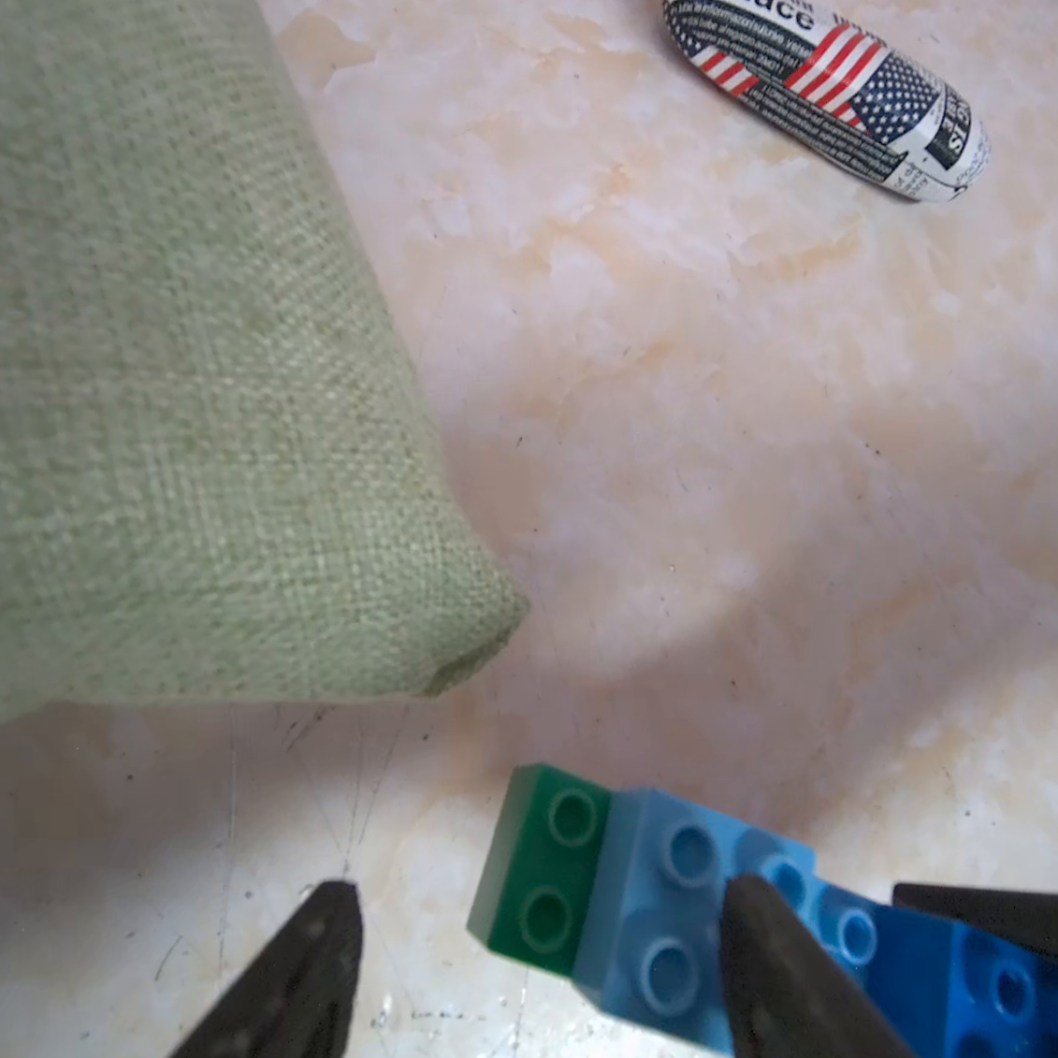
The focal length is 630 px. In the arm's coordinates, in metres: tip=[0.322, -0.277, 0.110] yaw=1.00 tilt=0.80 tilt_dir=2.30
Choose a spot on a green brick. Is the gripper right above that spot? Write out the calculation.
Green brick: pixel (542, 875)
Spot straight below the gripper: (507, 886)
Error right in the image ≈ 0.006 m
Error up in the image ≈ 0.002 m
Image right, in the arm's axes = (cos(yaw), sin(yaw)) = (cos(1.00), sin(1.00)) = (0.540, 0.841)
Image up, in the arm's axes = (-sin(yaw), cos(yaw)) = (-0.841, 0.540)
Move = error right * image right + error up * image up = 0.006 * (0.540, 0.841) + 0.002 * (-0.841, 0.540) = (0.002, 0.006) m
Target = tip + move = (0.322, -0.277) + (0.002, 0.006) = (0.324, -0.271) m
Length of the move = sqrt(0.002^2 + 0.006^2) = 0.006 m
Lined up (within 0.02 m)? 0.006 < 0.02, so yes
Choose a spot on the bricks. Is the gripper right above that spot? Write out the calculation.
Bricks: pixel (655, 908)
Spot straight below the gripper: (507, 886)
Error right in the image ≈ 0.021 m
Error up in the image ≈ -0.001 m
Image right, in the arm's axes = (cos(yaw), sin(yaw)) = (cos(1.00), sin(1.00)) = (0.540, 0.841)
Image up, in the arm's axes = (-sin(yaw), cos(yaw)) = (-0.841, 0.540)
Move = error right * image right + error up * image up = 0.021 * (0.540, 0.841) + (-0.001) * (-0.841, 0.540) = (0.012, 0.017) m
Target = tip + move = (0.322, -0.277) + (0.012, 0.017) = (0.334, -0.260) m
Length of the move = sqrt(0.012^2 + 0.017^2) = 0.021 m
Lined up (within 0.02 m)? 0.021 >= 0.02, so no
